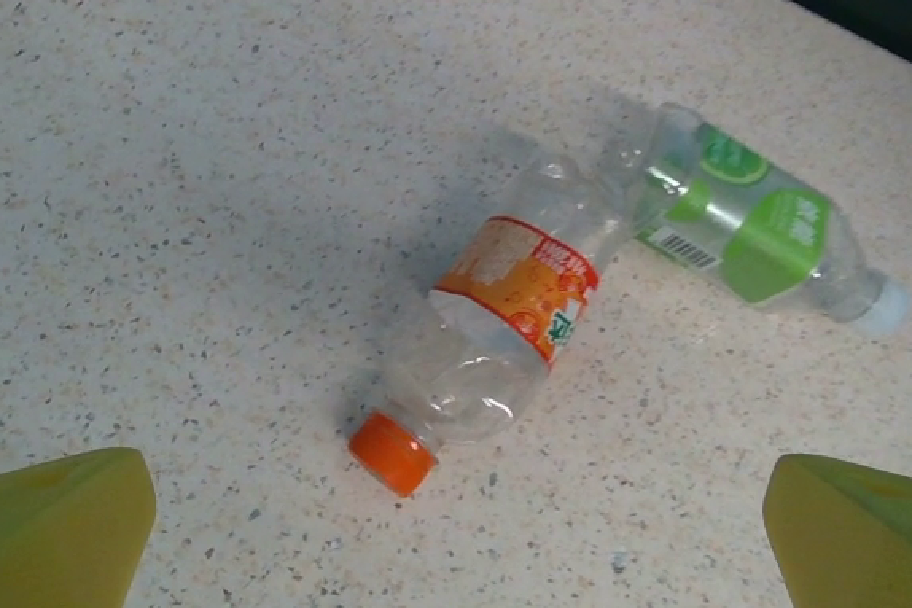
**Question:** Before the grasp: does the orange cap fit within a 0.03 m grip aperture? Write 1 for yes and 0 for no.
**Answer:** 1

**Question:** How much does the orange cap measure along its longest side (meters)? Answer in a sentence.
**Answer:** Taking its longest dimension, the orange cap measures about 0.029 m.

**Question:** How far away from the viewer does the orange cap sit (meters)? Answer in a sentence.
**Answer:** From the lens, the orange cap is about 0.219 m away.

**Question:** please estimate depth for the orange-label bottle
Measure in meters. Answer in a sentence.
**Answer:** From the viewpoint of this photo, the orange-label bottle is 0.238 m away.

